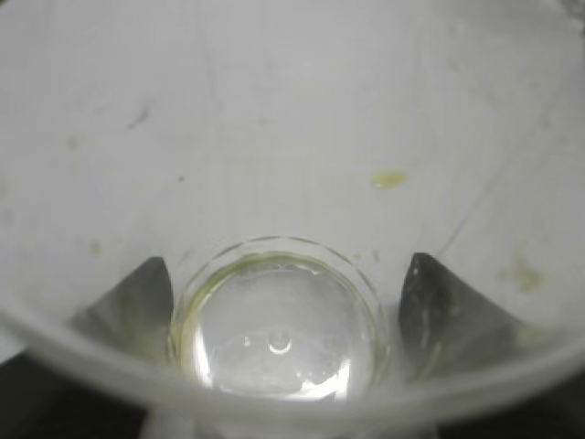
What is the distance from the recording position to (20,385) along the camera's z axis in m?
0.066

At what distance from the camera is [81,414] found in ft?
0.230

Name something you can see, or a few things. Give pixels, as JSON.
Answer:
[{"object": "cup wall", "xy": [287, 264]}]

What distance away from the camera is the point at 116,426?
85 millimetres

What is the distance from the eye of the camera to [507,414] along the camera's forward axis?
0.075 m

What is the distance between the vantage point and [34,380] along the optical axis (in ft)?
0.223

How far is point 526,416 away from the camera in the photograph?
0.069m

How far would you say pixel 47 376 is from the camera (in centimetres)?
7.0
